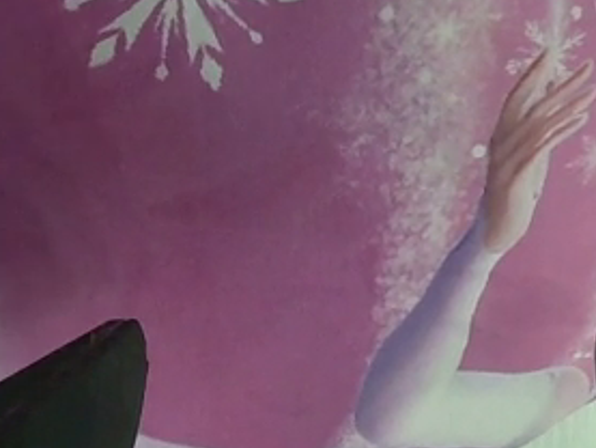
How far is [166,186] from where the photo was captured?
0.515 feet

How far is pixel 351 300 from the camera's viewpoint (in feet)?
0.620

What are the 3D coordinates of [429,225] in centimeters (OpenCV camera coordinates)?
(3.0, 0.0, 18.7)

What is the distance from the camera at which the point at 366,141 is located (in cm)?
16.9

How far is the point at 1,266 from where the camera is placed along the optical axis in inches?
6.02

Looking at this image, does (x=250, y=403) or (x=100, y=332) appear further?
(x=250, y=403)

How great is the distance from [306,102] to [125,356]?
0.186 ft

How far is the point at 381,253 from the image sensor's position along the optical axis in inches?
7.30

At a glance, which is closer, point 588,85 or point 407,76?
point 407,76

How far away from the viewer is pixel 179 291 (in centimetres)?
17.0

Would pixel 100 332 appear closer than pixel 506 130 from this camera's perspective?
Yes

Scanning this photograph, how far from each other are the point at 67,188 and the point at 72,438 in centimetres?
4.9

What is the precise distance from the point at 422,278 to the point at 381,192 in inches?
1.12

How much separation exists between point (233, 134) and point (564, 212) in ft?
0.308

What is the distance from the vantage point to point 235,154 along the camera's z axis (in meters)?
0.159

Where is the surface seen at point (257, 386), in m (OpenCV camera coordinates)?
(-0.009, 0.036, 0.190)

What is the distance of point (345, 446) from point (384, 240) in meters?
0.058

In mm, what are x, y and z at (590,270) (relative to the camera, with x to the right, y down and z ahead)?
(79, 12, 222)

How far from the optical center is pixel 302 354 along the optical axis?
19.0 centimetres

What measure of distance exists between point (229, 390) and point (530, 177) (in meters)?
0.085

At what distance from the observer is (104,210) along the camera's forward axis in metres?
0.155

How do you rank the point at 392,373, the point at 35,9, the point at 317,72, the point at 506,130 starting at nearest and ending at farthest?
the point at 35,9 → the point at 317,72 → the point at 506,130 → the point at 392,373

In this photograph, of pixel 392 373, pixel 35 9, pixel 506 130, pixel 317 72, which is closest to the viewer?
pixel 35 9
